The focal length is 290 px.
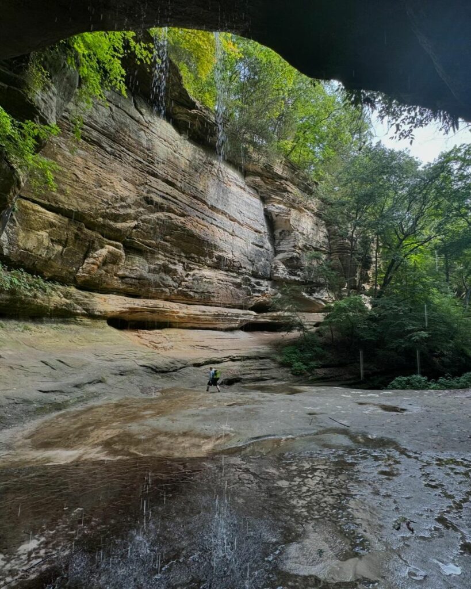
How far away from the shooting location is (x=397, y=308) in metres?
16.0

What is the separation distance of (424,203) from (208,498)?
813 inches

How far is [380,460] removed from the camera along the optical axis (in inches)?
155

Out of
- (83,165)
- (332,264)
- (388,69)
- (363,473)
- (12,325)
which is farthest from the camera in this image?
(332,264)

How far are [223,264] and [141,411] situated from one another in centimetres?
1088

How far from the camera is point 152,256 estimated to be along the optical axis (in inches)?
552

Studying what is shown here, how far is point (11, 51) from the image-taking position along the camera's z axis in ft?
17.7

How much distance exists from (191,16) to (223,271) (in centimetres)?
1234

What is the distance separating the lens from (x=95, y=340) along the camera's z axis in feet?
36.1

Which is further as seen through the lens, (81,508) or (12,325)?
(12,325)

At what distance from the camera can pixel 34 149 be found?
7.96 m

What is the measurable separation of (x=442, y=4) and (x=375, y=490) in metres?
5.50

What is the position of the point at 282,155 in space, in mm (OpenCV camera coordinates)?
(3442, -10305, 21625)

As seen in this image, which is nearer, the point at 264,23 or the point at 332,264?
the point at 264,23

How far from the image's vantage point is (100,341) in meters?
11.1

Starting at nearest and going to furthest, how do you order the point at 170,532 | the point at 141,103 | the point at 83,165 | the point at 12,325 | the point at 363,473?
the point at 170,532
the point at 363,473
the point at 12,325
the point at 83,165
the point at 141,103

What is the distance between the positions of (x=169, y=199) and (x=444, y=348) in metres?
16.1

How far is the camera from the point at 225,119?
18141 mm

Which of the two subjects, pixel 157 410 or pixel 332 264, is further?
pixel 332 264

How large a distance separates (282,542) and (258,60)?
25093mm

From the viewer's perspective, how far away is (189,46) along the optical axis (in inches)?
595

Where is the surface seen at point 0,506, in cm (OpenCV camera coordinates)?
(-232, 209, 289)

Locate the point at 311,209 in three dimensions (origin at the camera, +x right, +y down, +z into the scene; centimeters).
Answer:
(586, -654, 2241)
